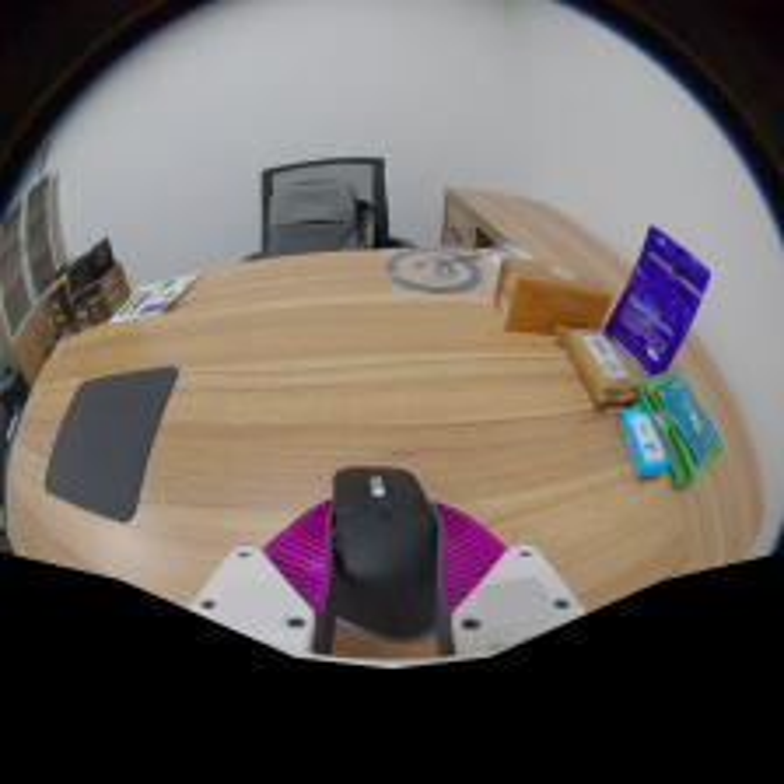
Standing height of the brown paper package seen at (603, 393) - 3.3 centimeters
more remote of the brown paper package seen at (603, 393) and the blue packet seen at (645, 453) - the brown paper package
